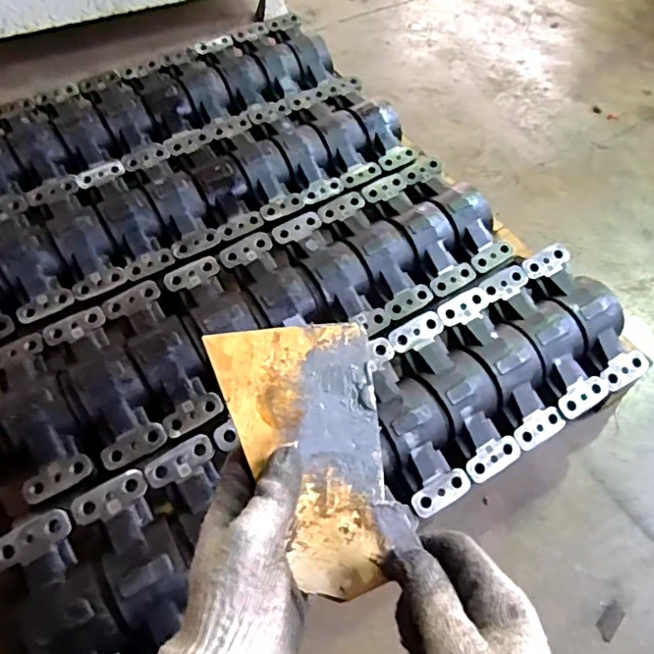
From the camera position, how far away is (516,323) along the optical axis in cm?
78.1

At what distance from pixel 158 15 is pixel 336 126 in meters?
0.870

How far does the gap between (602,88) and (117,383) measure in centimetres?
132.7

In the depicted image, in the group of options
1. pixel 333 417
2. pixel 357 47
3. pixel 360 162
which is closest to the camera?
pixel 333 417

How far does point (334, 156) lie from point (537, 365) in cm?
54.5

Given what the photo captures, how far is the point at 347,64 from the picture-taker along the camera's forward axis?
4.877ft

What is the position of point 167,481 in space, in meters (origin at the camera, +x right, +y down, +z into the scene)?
(-0.185, 0.180, 0.659)

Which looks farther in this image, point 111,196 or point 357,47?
point 357,47

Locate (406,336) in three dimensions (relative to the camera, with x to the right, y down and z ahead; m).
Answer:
(0.108, 0.013, 0.756)

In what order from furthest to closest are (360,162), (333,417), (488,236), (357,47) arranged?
1. (357,47)
2. (360,162)
3. (488,236)
4. (333,417)

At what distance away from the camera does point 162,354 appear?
2.520 ft

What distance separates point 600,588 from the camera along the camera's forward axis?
0.751 m

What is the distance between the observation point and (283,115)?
3.530 feet

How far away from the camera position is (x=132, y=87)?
1.129 metres

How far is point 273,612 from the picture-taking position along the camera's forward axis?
31.7 cm

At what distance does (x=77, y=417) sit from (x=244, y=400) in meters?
0.452

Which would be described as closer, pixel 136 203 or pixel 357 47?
pixel 136 203

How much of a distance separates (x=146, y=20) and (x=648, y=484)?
163.4 centimetres

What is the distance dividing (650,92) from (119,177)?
1.234 meters

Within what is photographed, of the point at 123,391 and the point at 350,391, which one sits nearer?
the point at 350,391

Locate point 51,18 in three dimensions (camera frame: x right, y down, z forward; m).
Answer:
(-0.700, -0.787, 1.458)

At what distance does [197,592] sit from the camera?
1.059ft

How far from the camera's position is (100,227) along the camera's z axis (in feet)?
3.017
